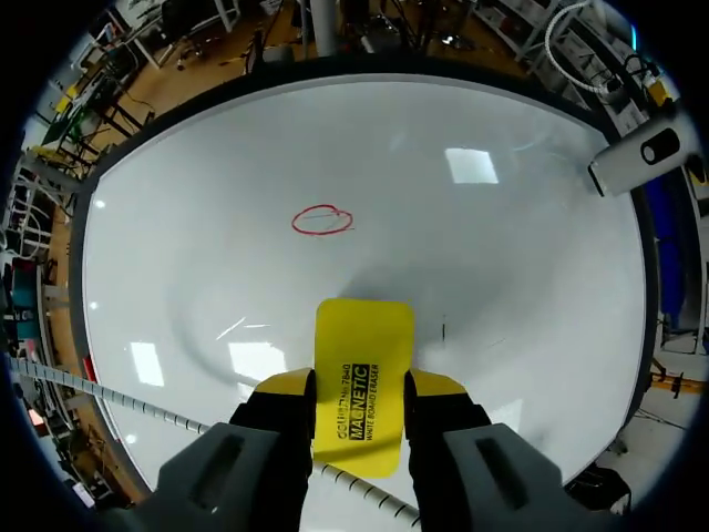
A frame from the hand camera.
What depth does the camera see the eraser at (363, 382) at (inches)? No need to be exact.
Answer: 4
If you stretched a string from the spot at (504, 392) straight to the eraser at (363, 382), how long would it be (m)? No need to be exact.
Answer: 0.14
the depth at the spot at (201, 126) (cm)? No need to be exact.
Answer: 16
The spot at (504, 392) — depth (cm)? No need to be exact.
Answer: 15
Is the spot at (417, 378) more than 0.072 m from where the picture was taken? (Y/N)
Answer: Y.
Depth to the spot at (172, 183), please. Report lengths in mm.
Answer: 158
